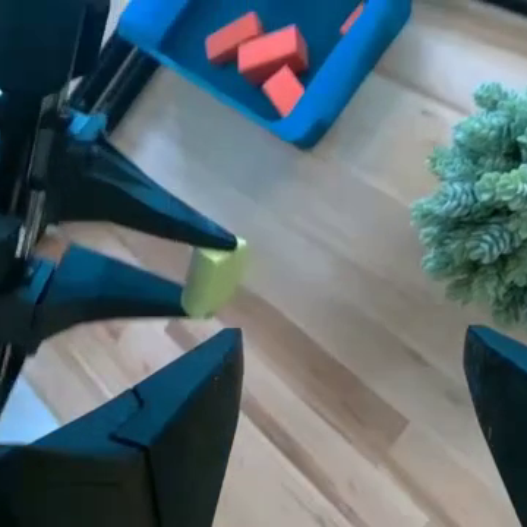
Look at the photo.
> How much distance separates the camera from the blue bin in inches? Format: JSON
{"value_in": 20.7}
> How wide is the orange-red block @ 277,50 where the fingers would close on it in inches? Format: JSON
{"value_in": 1.4}
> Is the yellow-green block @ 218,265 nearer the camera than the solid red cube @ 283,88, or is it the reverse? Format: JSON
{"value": "yellow-green block"}
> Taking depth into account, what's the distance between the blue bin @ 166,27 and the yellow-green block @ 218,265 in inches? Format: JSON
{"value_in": 17.1}
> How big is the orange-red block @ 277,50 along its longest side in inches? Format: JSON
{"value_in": 2.6}
